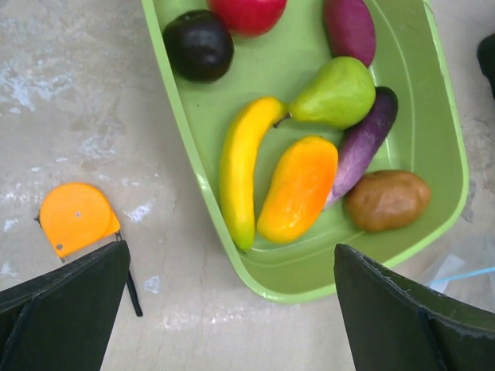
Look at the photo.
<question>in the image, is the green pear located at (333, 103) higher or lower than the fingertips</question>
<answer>The green pear located at (333, 103) is higher in the image.</answer>
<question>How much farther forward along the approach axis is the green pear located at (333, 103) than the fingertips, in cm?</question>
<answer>About 20.1 centimeters along the axis.</answer>
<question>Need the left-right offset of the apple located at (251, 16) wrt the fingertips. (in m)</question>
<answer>From here, 0.011 meters to the right.</answer>
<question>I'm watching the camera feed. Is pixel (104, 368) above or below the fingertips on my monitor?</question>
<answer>Pixel (104, 368) appears below the fingertips in the image.</answer>
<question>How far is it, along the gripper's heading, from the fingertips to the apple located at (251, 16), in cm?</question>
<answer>Approximately 24.4 centimeters.</answer>
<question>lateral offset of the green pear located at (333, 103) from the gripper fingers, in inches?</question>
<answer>Should be 3.5 inches to the right.</answer>
